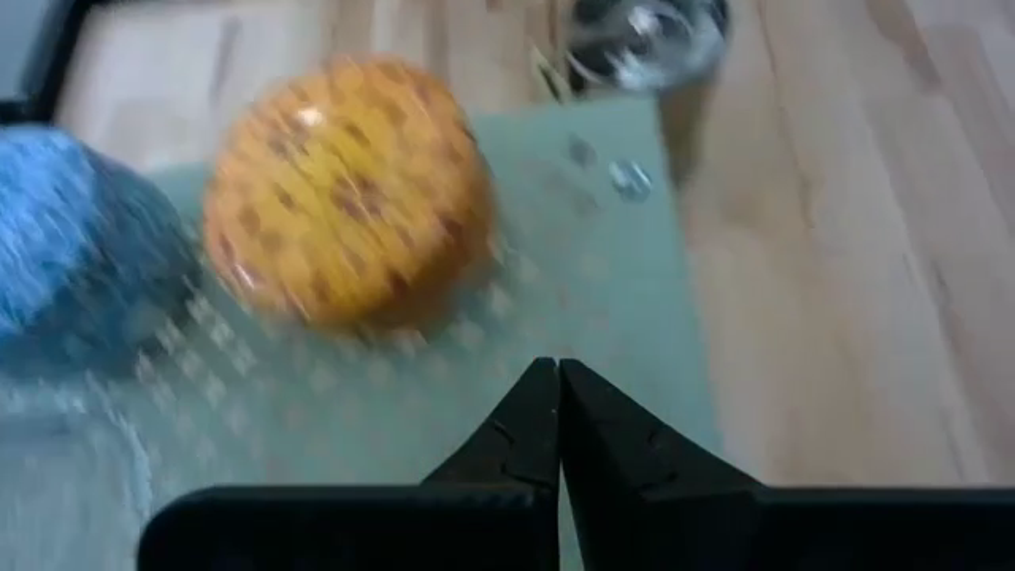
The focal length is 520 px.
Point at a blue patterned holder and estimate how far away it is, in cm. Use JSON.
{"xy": [97, 254], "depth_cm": 11.7}
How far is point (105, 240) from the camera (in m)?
0.119
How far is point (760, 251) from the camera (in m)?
0.282
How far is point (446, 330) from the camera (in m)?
0.135
